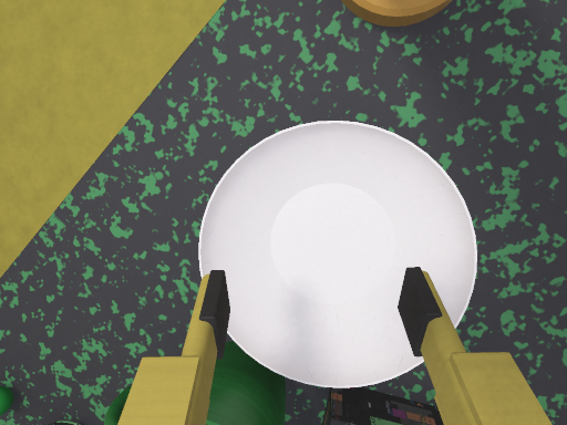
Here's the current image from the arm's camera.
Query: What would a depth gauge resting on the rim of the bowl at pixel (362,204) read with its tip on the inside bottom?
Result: 4.1 centimeters.
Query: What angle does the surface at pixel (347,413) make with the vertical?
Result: 0°.
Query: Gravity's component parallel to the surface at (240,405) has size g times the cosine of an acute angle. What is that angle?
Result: 1°.
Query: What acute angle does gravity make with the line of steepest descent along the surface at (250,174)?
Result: 39°.
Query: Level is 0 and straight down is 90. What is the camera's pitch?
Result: 77°.
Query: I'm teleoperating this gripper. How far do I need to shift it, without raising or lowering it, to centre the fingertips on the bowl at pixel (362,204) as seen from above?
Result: 0.6 centimeters.
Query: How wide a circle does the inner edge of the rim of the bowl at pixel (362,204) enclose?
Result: 15.9 centimeters.
